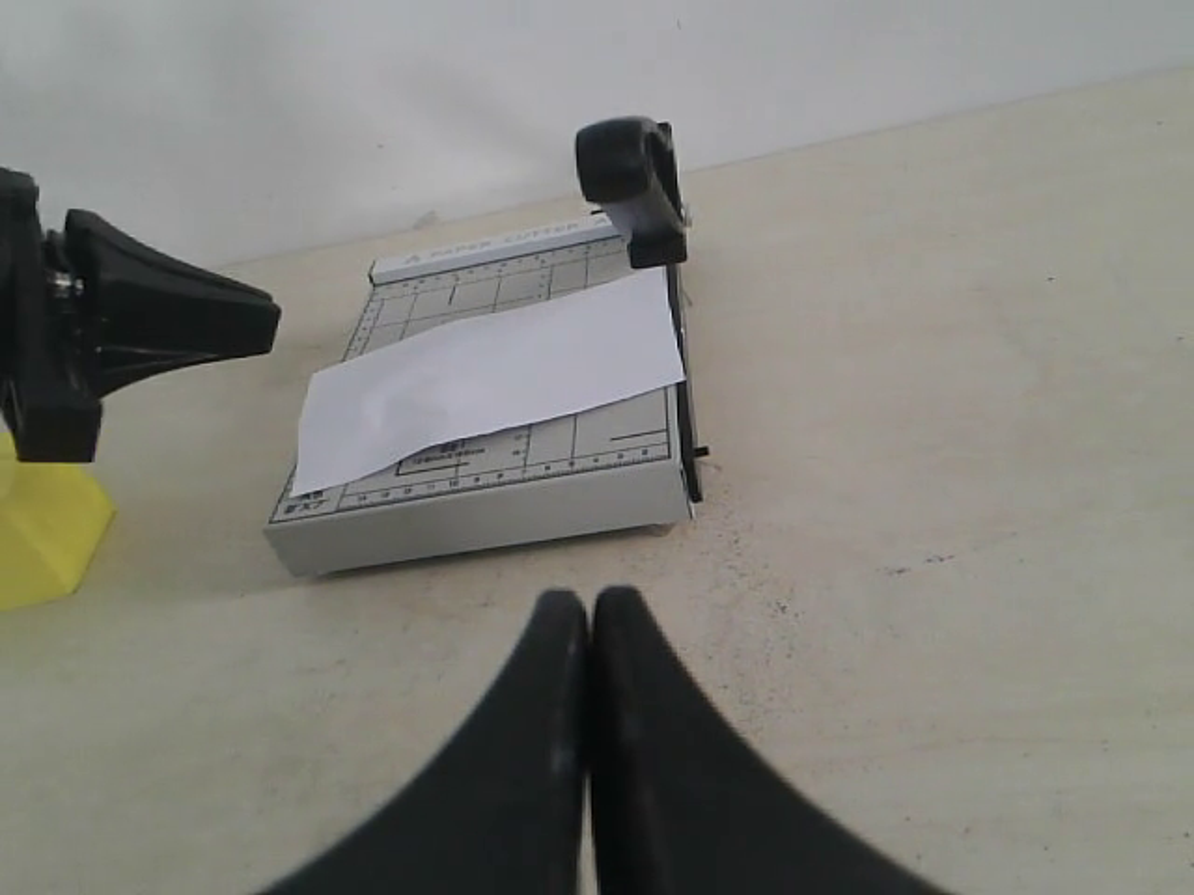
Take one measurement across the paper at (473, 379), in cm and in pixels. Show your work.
Real size ≈ 18.3 cm
Edge pixels: (299, 433), (670, 320)
Size in pixels = √((670 - 299)² + (433 - 320)²) = 388 px
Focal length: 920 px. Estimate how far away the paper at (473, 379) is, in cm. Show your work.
Depth = focal length × real size / size in pixels = 920 × 18.3 / 388 = 43.4 cm
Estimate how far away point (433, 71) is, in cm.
63.1
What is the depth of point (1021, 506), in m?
0.344
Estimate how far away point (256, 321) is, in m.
0.328
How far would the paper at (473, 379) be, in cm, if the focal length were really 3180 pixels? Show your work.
Depth = focal length × real size / size in pixels = 3180 × 18.3 / 388 = 150.0 cm
